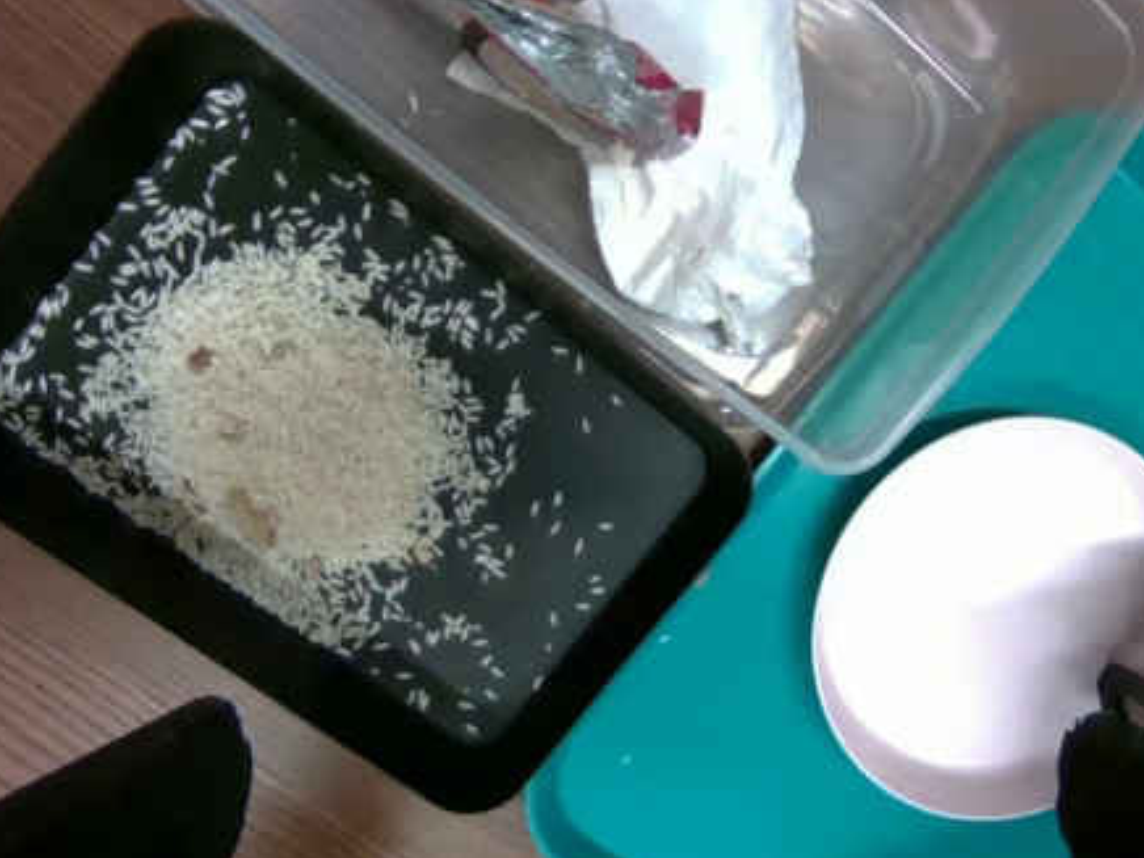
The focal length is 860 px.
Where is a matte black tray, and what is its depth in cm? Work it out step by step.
Position in the image: (617, 470)
Edge pixels: (17, 201), (613, 670)
Span in pixels = √((613 - 17)² + (670 - 201)²) = 758 px
Actual span ≈ 29.5 cm
Depth = focal length × actual span / span in pixels = 860 × 29.5 / 758 = 33.5 cm
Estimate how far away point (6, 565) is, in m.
0.338
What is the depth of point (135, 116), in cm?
31.6
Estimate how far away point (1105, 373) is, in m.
0.388
